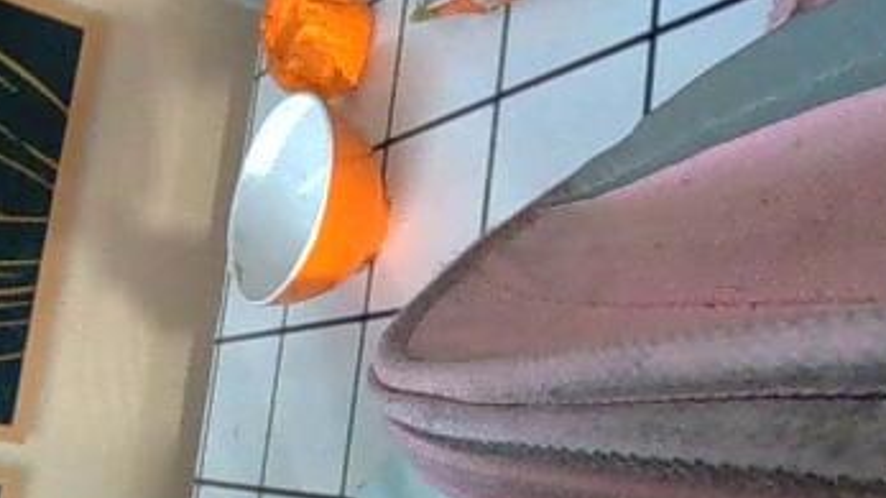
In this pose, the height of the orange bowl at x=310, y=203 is fifty-seven millimetres.
